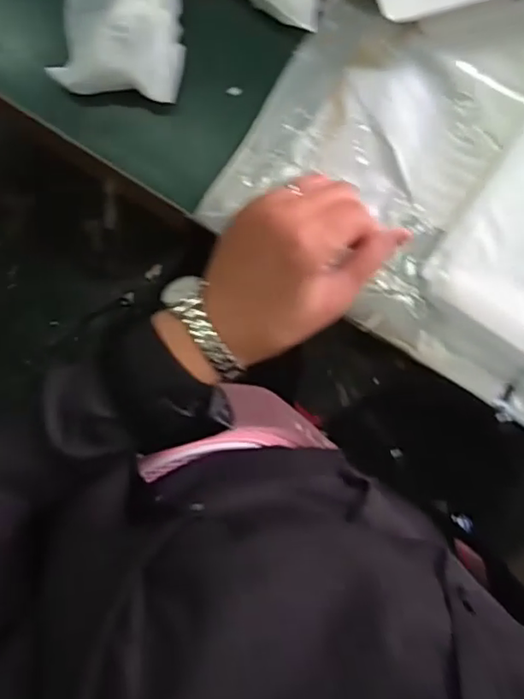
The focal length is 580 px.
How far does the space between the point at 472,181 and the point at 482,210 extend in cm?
2.2

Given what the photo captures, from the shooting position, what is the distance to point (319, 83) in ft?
1.349

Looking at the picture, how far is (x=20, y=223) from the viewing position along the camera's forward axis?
109.8 cm

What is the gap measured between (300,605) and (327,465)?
228 mm

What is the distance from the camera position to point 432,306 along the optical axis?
437 millimetres

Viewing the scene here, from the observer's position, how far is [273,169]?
0.426 meters

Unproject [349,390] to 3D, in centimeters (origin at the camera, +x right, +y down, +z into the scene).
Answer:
(8.2, 3.1, 61.7)

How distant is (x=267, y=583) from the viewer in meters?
0.240

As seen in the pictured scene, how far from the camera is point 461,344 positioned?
44.4 cm

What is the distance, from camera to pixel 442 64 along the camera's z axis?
42.1 centimetres

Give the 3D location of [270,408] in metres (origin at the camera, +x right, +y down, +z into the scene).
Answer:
(0.003, 0.043, 0.533)

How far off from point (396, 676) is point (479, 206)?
0.316 meters

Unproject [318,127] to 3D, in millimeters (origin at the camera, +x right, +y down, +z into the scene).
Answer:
(40, -168, 417)

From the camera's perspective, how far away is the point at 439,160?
16.80 inches

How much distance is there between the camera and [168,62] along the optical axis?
0.382m

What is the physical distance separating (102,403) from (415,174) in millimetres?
272
